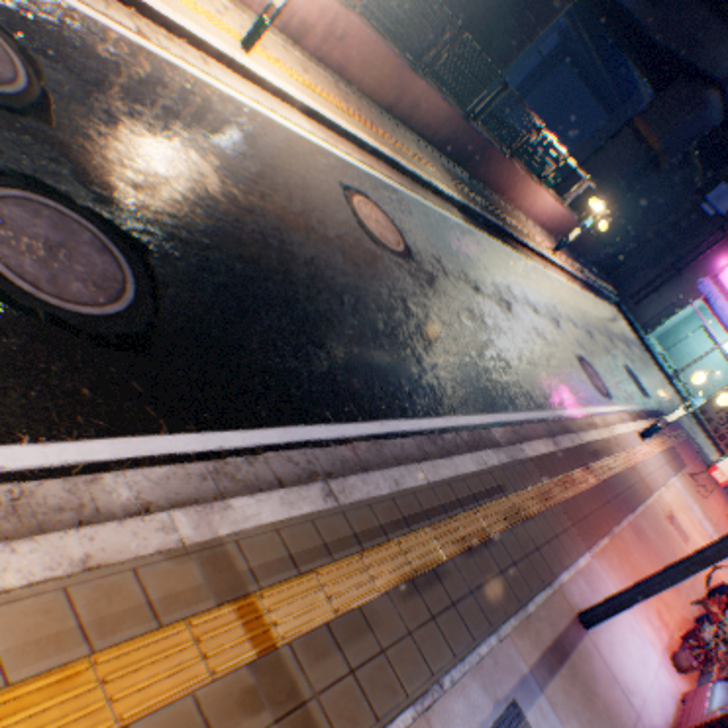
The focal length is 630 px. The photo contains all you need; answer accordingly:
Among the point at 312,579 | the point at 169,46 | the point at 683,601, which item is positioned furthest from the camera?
the point at 683,601

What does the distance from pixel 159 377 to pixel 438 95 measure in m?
12.3

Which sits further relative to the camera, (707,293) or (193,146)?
(707,293)

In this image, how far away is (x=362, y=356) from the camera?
6931mm

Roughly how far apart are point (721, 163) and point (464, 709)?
4726cm

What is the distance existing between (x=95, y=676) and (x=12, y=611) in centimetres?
43

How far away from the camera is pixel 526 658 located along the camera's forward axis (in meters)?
5.04

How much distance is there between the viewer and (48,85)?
5.99m

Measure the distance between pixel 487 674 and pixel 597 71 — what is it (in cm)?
7210

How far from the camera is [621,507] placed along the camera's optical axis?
9.65 m

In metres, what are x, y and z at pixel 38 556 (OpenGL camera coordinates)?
(-1.43, -0.88, -2.97)

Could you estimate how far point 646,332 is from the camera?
29629 millimetres

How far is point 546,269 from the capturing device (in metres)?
19.8

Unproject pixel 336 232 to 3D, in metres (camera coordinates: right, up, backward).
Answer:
(-0.29, 1.66, -8.65)

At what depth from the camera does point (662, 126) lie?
82.9 ft

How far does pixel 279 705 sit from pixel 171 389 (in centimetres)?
226

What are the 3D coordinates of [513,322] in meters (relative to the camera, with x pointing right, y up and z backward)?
(3.07, 0.80, -12.63)

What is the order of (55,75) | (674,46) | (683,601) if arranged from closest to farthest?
(55,75)
(683,601)
(674,46)

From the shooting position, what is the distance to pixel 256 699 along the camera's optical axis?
3.16m

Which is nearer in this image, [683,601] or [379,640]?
[379,640]

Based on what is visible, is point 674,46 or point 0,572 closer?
point 0,572

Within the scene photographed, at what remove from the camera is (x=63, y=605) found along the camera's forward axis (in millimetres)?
2888

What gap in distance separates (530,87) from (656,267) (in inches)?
1935
